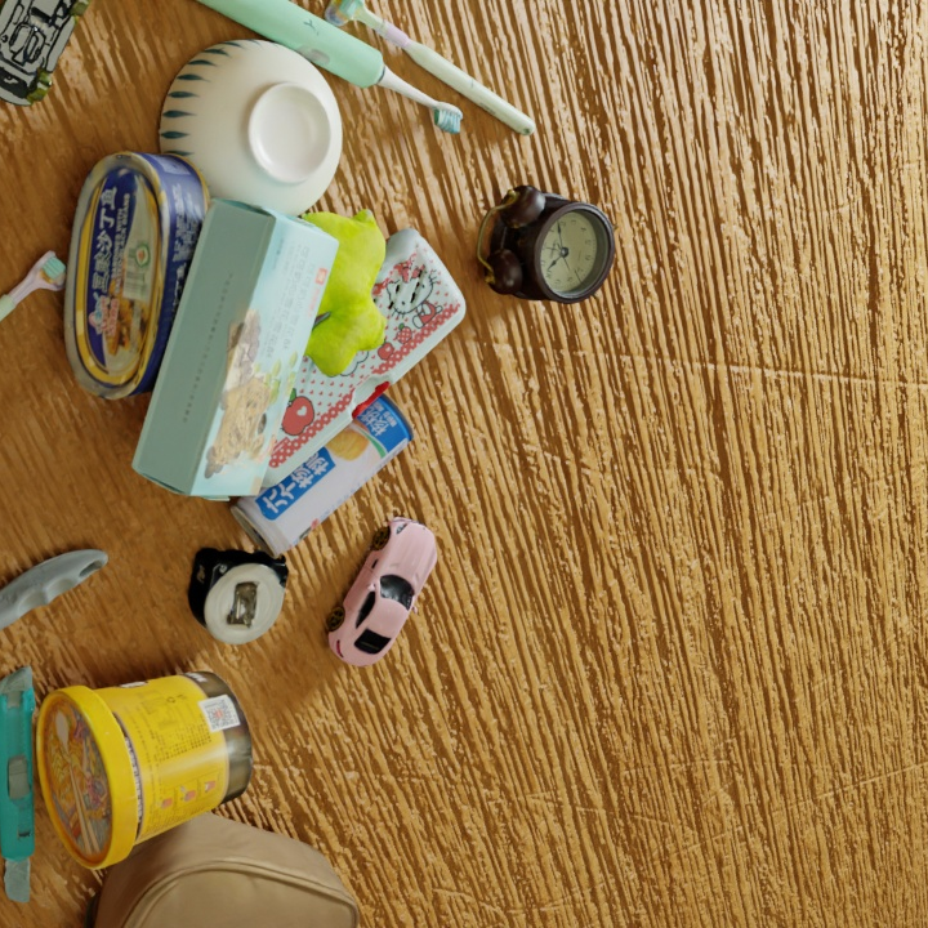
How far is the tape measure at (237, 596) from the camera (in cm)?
84.8
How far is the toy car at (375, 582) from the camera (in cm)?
91.4
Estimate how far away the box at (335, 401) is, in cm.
80.5
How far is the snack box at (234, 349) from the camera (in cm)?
71.4
